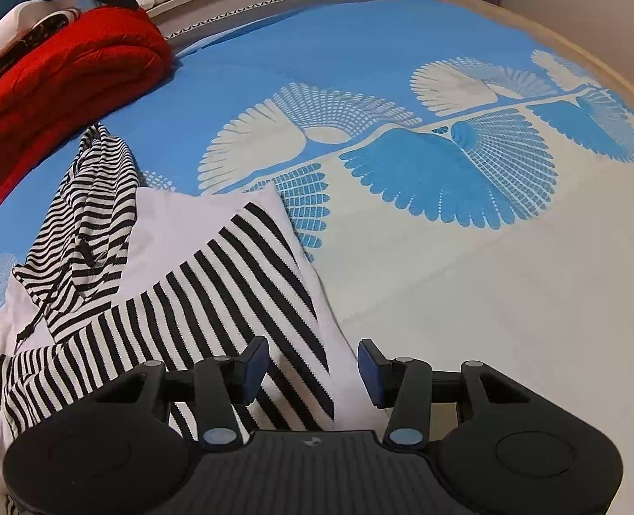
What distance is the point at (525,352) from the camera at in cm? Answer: The depth is 18.1 centimeters.
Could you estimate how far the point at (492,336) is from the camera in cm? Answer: Its depth is about 19.4 centimeters.
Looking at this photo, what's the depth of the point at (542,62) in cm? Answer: Roughly 41.0 centimeters from the viewpoint.
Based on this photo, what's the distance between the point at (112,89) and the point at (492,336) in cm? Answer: I get 73.9 centimeters.
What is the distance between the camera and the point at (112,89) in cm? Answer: I'd say 48.2 centimeters.
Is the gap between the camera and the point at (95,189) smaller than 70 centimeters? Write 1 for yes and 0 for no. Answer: 1
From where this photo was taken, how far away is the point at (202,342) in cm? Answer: 20.7 centimeters or so.
